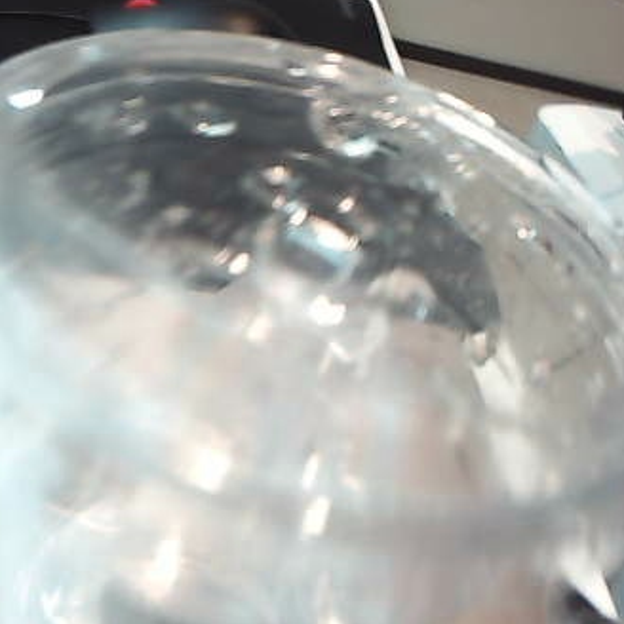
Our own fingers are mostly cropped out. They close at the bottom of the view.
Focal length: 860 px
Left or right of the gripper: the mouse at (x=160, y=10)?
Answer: Left, no doubt.
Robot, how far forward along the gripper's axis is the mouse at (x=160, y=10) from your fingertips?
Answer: I'd say 373 millimetres.
